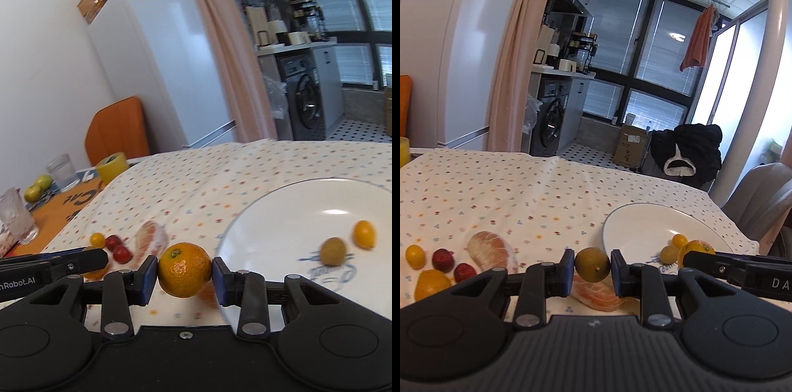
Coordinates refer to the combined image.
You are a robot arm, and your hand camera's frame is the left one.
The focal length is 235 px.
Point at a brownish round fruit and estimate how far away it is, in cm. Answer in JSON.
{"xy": [333, 251], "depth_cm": 17.1}
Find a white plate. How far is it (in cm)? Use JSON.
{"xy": [273, 217], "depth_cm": 23.4}
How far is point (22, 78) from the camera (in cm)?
91.2
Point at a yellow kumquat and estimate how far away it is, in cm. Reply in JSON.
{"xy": [364, 234], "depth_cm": 16.8}
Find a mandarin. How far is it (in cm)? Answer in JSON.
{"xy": [184, 270], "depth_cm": 12.2}
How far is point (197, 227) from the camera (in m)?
0.302
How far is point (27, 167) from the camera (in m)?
1.070
